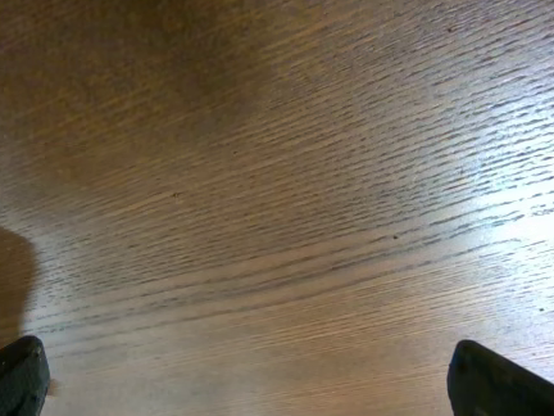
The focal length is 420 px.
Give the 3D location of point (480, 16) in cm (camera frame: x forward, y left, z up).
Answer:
(12.2, -5.8, 5.5)

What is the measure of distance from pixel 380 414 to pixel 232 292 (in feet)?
0.39

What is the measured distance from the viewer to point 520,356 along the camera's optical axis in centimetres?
20.4

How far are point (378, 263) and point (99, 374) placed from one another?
6.41 inches

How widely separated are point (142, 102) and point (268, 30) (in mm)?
47

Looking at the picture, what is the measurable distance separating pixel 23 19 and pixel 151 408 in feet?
0.69

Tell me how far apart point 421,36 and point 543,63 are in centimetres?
3.8

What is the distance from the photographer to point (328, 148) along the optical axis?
0.15 m

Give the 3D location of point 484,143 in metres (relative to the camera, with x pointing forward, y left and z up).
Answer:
(0.144, -0.069, 0.022)

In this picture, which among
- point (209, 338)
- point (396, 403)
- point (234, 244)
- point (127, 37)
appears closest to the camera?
point (127, 37)

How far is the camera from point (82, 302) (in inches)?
7.50

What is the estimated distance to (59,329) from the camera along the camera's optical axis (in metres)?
0.20

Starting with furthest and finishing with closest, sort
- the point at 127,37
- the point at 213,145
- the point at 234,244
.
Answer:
1. the point at 234,244
2. the point at 213,145
3. the point at 127,37

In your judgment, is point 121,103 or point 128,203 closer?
point 121,103

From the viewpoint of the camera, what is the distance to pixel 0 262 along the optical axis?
178 millimetres

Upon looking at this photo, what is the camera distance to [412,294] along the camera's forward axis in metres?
0.18

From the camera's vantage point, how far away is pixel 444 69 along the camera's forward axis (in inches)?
5.15

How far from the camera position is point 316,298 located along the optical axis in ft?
0.61

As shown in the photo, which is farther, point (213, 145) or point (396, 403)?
point (396, 403)

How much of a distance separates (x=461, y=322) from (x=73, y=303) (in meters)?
0.18

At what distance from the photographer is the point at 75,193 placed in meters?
0.16

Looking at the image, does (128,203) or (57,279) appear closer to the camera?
(128,203)

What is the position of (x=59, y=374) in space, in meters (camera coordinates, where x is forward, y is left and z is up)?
(0.223, 0.122, -0.093)
